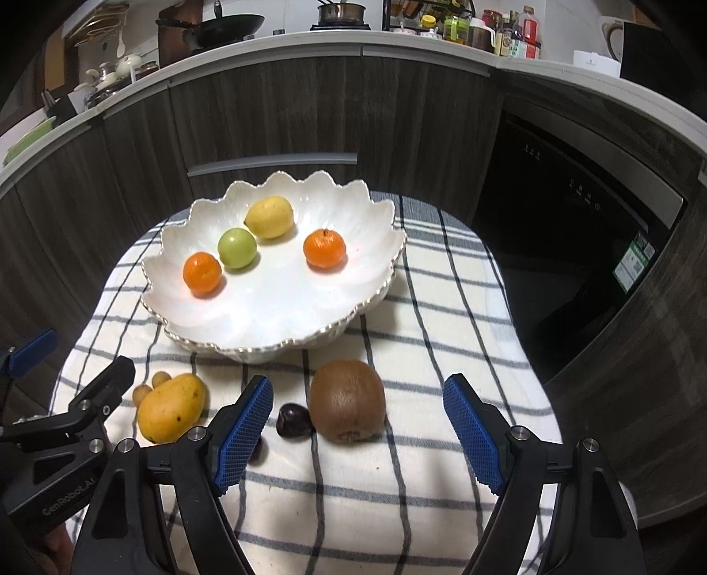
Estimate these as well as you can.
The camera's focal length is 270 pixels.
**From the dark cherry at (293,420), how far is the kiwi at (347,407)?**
roughly 4.7cm

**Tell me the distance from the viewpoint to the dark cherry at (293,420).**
roughly 18.4cm

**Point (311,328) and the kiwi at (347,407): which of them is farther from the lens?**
point (311,328)

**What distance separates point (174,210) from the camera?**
roughly 83.4cm

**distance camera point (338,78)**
roughly 54.0cm

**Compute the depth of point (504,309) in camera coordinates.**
roughly 28.7cm

